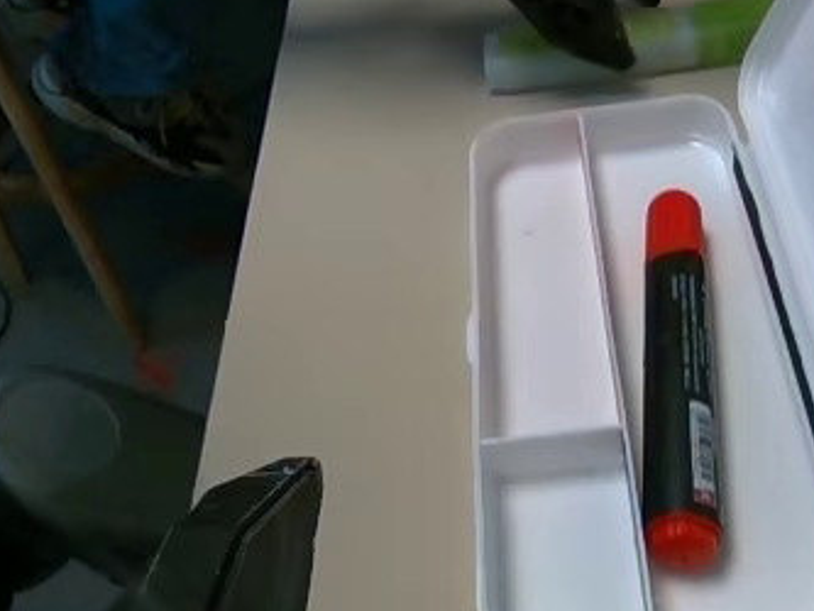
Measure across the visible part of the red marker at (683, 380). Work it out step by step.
Real span ≈ 1.6 cm
Edges: (646, 380), (712, 380)
Span in the image = 712 - 646 = 66 px
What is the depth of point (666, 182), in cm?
30.0
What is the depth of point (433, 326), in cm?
28.0
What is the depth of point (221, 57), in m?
1.196
